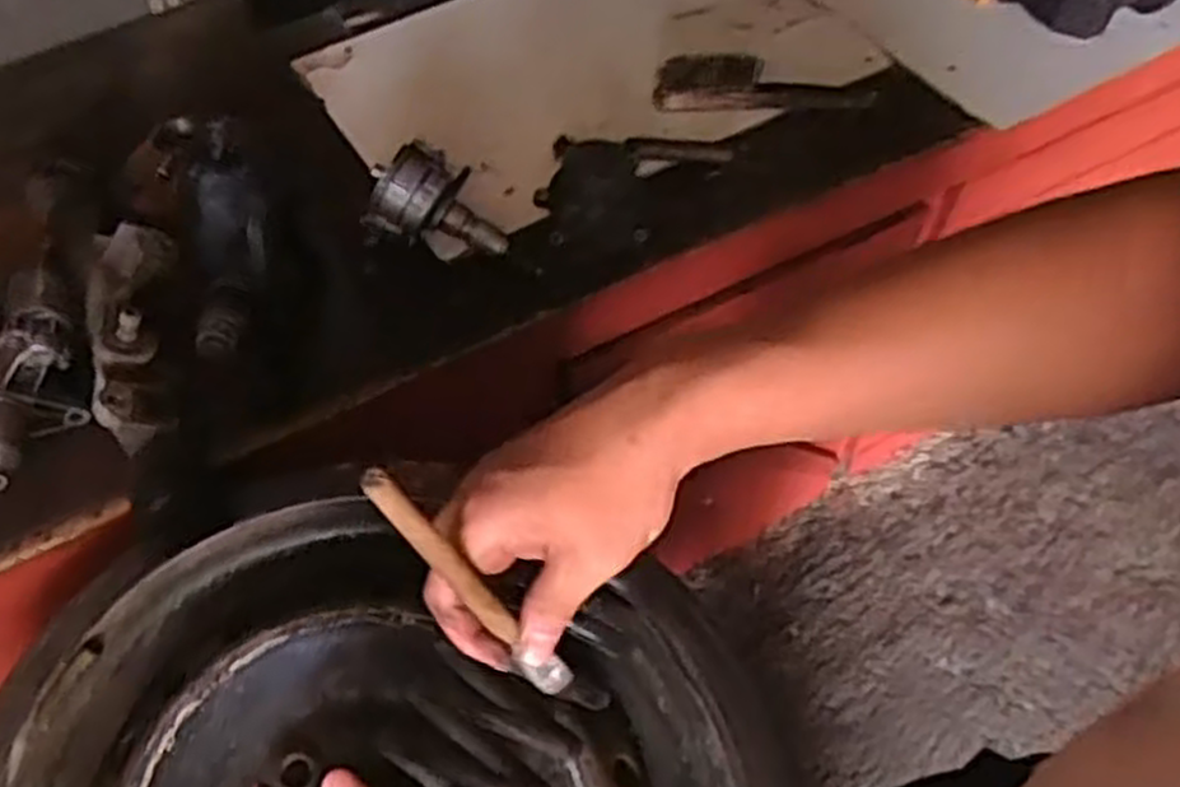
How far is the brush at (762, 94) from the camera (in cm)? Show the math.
Opposite edges: (653, 87), (876, 90)
Actual size parallel to the image plane ≈ 22.4 cm
Apparent size = √((876 - 653)² + (90 - 87)²) = 223 px
Focal length ≈ 1020 px
Depth = focal length · actual size / apparent size = 1020 · 22.4 / 223 = 102.5 cm
